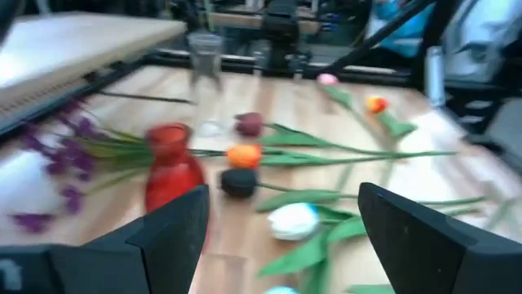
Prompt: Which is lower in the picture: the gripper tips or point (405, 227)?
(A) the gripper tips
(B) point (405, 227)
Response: B

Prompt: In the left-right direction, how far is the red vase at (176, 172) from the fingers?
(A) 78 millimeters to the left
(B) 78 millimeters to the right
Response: A

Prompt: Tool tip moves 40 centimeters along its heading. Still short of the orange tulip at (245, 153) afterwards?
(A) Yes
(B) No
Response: B

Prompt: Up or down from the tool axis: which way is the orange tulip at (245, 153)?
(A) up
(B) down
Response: B

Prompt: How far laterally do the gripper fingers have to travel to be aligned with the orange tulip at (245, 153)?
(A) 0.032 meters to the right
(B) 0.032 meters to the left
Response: B

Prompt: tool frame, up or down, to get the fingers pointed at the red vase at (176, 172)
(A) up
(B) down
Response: B

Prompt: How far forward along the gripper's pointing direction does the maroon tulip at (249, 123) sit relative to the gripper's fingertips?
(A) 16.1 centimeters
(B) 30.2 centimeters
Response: B

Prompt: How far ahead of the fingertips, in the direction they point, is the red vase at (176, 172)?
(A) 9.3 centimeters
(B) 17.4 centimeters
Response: A

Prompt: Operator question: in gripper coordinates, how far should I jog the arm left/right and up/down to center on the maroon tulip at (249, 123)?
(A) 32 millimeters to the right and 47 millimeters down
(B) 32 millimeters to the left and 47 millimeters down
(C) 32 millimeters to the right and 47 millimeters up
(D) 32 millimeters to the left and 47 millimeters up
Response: B

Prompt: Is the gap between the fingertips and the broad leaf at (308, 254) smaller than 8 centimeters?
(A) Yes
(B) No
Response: B

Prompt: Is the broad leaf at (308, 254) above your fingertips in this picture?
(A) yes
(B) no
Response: B

